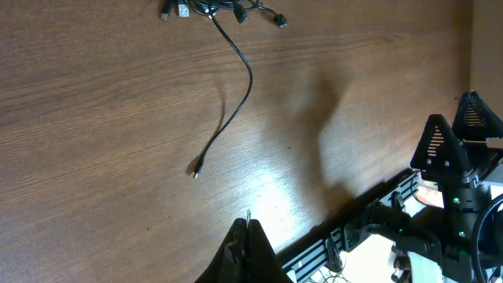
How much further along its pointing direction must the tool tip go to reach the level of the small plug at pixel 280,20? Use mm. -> Approx. 344 mm.
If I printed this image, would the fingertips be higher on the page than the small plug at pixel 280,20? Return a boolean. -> False.
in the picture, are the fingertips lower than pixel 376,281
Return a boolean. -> False.
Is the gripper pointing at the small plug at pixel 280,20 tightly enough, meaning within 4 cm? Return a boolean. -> false
